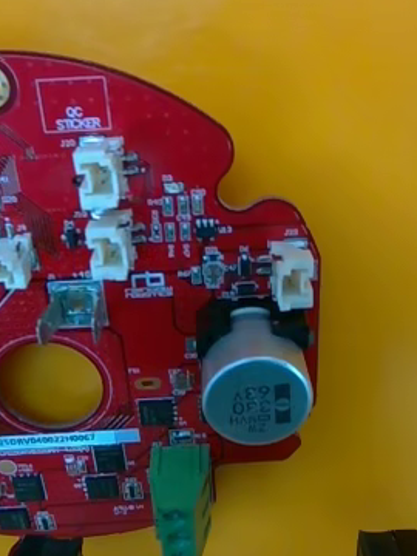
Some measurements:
Depth reading at the red circuit board near column 74, row 298, in inches? Answer in JSON.

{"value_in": 3.7}

Depth reading at the spot at column 317, row 464, in inches? Answer in JSON.

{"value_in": 4.7}

Depth reading at the spot at column 325, row 440, in inches? Answer in JSON.

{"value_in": 4.6}

Depth reading at the spot at column 11, row 122, in inches? Answer in JSON.

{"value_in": 3.3}

Depth reading at the spot at column 218, row 518, in inches? Answer in JSON.

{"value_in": 4.8}

Depth reading at the spot at column 59, row 348, in inches? Answer in JSON.

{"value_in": 4.1}

